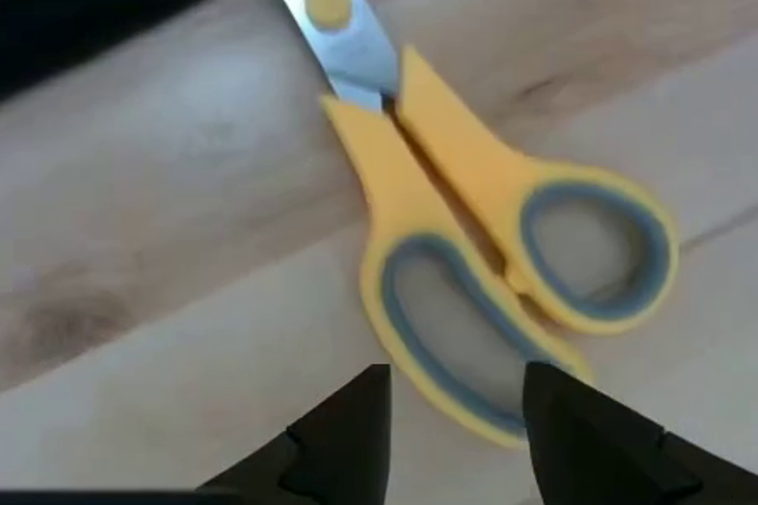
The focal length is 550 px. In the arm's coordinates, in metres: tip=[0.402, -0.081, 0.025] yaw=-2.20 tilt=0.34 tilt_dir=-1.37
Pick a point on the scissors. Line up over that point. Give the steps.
Scissors: pixel (507, 183)
Going straight down, the gripper lands at: (427, 359)
Gap right in the image ≈ 0.020 m
Gap up in the image ≈ 0.044 m
Image right, in the arm's axes = (cos(yaw), sin(yaw)) = (cos(-2.20), sin(-2.20)) = (-0.589, -0.808)
Image up, in the arm's axes = (-sin(yaw), cos(yaw)) = (0.808, -0.589)
Move = gap right · image right + gap up · image up = 0.020 · (-0.589, -0.808) + 0.044 · (0.808, -0.589) = (0.024, -0.042) m
Goal = tip + move = (0.402, -0.081) + (0.024, -0.042) = (0.426, -0.123) m
Length of the move = √(0.024² + (-0.042)²) = 0.048 m
Lined up before moving (within 0.02 m)? 0.048 ≥ 0.02, so no
